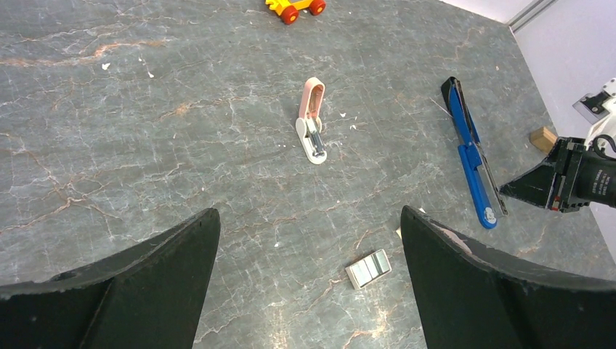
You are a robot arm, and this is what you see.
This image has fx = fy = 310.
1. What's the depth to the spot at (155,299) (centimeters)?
8.8 cm or so.
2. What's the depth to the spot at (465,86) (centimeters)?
65.4 cm or so.
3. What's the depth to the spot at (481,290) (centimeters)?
7.8 cm or so.
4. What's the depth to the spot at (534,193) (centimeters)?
44.5 cm or so.
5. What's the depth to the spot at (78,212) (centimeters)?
30.1 cm or so.
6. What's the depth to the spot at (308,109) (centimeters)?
41.4 cm or so.
